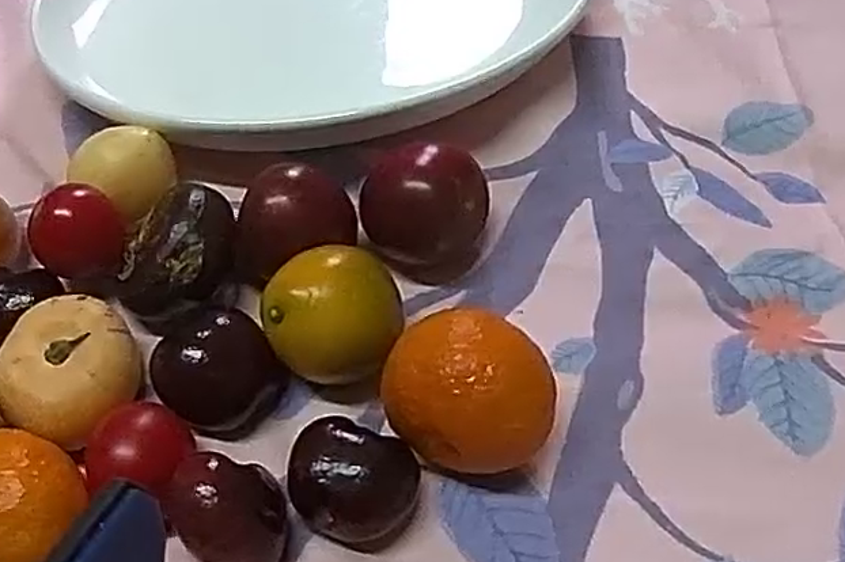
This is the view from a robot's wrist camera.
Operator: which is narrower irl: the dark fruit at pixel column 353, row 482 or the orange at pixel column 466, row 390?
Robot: dark fruit
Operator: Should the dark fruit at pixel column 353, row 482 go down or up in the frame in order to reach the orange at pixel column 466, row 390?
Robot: up
